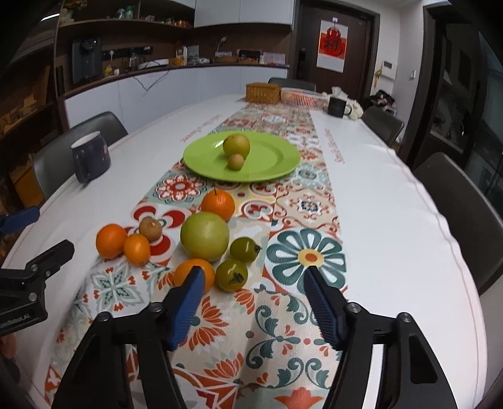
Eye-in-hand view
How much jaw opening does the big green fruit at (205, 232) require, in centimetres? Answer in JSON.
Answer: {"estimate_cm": 4.7}
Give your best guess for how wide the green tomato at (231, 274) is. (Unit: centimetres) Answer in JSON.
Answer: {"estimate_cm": 3.0}
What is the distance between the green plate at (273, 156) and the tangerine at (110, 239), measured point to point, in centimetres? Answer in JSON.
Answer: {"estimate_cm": 31.0}
